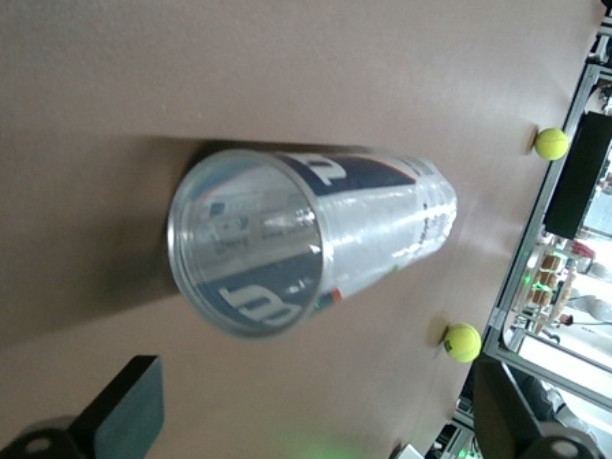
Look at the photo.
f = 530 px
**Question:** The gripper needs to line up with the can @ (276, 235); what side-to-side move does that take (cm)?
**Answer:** Left by 2.6 cm.

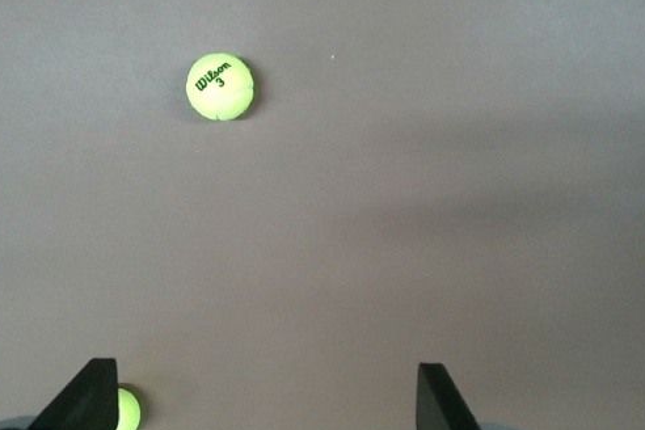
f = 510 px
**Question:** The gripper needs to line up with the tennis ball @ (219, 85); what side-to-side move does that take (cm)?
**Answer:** Left by 7.0 cm.

